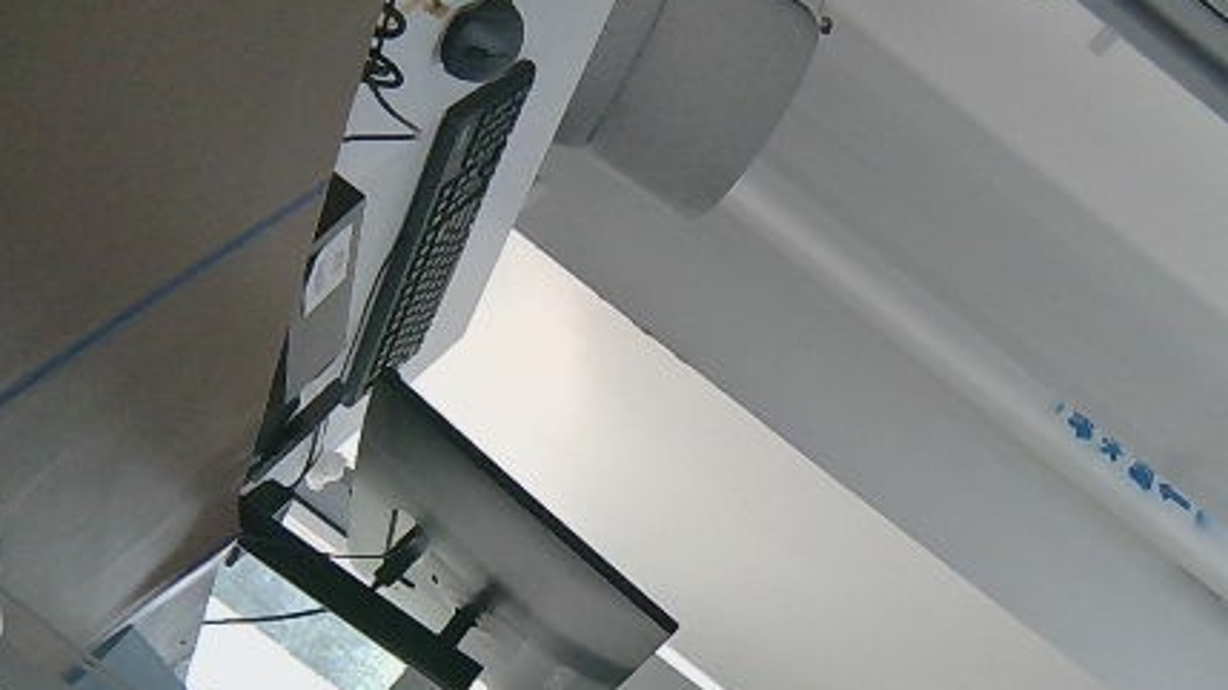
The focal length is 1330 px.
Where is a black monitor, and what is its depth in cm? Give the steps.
Location: (479, 565)
Opposite edges: (359, 459), (616, 686)
Apparent span = √((616 − 359)² + (686 − 459)²) = 343 px
Real span ≈ 30.9 cm
Distance = focal length × real span / apparent span = 1330 × 30.9 / 343 = 119.8 cm
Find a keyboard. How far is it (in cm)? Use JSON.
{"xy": [473, 130], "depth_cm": 126.0}
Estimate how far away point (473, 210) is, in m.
1.430
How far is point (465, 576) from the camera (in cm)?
124.1
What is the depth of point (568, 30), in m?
1.354
